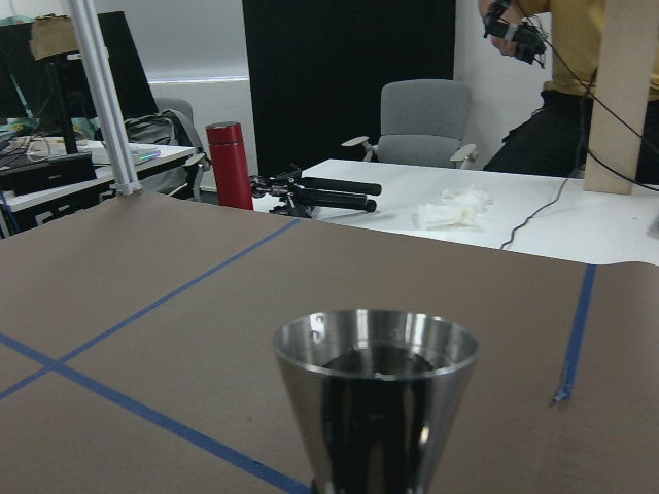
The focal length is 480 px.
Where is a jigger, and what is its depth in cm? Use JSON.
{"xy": [376, 380], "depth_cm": 17.0}
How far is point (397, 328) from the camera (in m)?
0.222
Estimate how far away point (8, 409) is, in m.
0.386
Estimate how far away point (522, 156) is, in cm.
131.4
